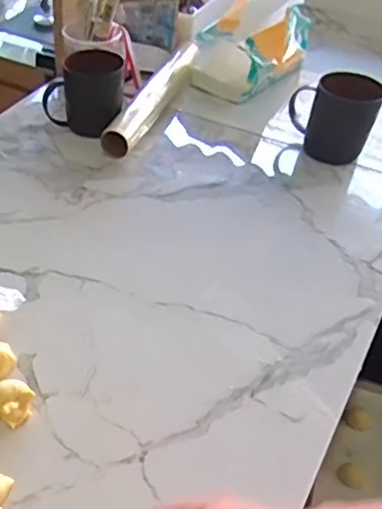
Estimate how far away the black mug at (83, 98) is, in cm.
79.0
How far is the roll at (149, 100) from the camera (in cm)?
85.9
